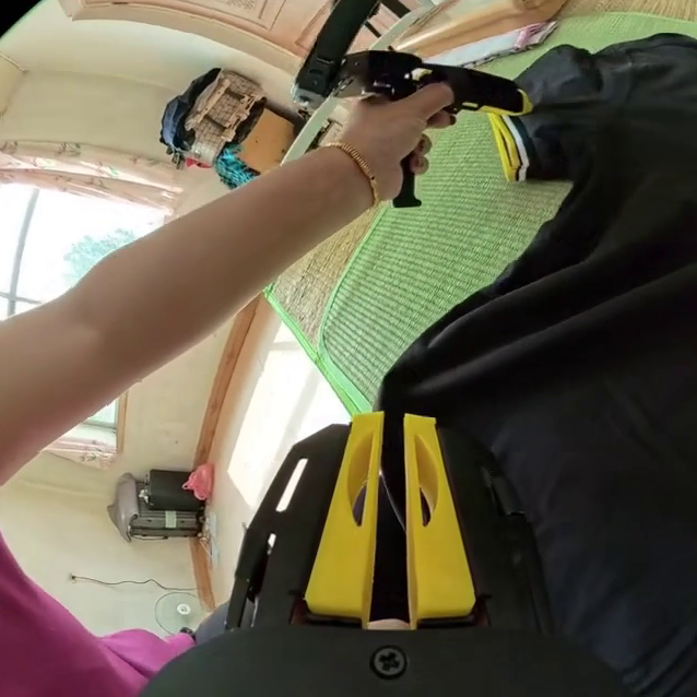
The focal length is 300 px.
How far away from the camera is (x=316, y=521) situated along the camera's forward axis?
0.07 m

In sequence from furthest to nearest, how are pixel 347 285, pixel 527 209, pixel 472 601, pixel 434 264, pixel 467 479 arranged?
pixel 347 285 → pixel 434 264 → pixel 527 209 → pixel 467 479 → pixel 472 601

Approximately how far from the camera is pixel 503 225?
20.4 cm

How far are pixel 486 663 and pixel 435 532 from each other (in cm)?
3.5

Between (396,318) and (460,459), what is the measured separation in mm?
175

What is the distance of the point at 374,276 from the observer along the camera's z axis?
296 millimetres

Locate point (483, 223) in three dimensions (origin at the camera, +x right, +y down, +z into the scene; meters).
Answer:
(0.100, -0.102, 0.219)

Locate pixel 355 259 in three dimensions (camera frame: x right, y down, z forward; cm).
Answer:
(0.6, -9.8, 33.5)

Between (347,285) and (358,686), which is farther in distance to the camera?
(347,285)

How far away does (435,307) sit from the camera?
22.3 cm

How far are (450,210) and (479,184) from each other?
3.5 cm

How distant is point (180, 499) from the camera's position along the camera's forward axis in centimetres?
187.8

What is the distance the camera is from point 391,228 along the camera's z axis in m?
0.31

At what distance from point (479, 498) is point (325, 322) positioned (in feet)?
0.91

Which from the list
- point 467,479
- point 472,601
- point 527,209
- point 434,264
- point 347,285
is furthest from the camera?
point 347,285

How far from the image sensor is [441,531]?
0.206 feet

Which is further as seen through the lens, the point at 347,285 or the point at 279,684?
the point at 347,285

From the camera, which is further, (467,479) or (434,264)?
(434,264)

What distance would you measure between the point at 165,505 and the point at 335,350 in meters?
2.30

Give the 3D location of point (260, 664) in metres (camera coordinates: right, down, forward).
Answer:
(-0.018, 0.052, 0.032)

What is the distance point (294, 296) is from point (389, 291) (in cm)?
19.4

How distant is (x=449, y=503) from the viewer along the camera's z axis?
71mm

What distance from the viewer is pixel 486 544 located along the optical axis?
57 mm
